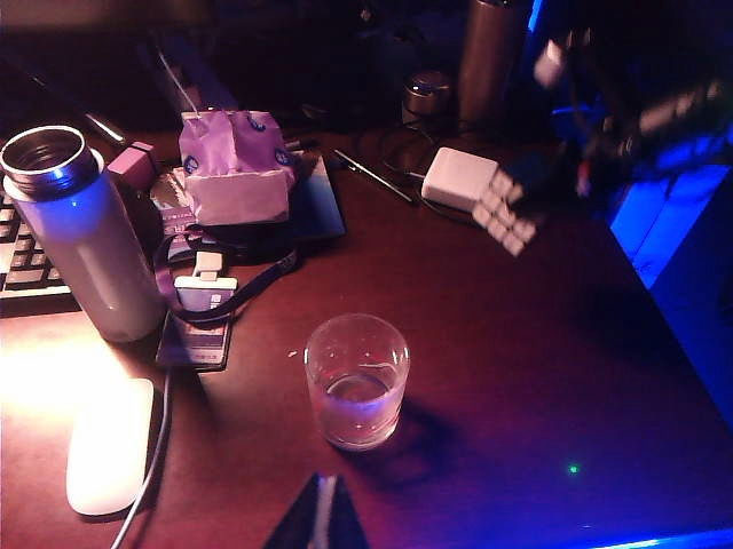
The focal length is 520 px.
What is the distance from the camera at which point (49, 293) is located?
1.647 ft

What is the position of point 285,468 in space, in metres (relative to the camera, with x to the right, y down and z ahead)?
(-0.073, 0.156, 0.422)

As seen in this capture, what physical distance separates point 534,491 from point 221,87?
2.085 feet

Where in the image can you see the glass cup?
[356,381]

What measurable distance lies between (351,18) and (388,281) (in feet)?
1.389

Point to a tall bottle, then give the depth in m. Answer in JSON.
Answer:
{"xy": [80, 235], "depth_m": 0.385}

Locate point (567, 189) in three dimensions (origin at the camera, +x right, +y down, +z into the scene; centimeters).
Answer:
(14.9, -6.7, 40.6)

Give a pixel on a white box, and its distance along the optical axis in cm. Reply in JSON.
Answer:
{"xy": [460, 176], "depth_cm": 62.5}

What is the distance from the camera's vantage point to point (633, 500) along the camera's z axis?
41.9cm

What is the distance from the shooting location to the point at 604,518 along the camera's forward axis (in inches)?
16.10

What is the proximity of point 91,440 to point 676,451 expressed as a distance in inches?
19.14

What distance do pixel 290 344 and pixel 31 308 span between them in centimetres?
25.7

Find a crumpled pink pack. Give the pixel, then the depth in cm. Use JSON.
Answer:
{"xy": [235, 166], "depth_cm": 52.2}

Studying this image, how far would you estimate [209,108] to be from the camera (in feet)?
2.279

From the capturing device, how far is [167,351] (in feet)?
1.578

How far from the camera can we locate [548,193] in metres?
0.416

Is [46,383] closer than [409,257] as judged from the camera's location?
Yes

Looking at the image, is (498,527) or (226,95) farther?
(226,95)

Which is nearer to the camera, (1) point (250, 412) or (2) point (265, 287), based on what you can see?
(1) point (250, 412)

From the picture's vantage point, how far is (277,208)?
56.0cm

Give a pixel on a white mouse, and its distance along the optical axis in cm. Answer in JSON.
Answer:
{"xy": [109, 444], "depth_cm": 41.6}

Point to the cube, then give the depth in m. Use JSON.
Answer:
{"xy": [504, 213], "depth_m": 0.452}

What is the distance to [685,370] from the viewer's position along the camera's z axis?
0.500m
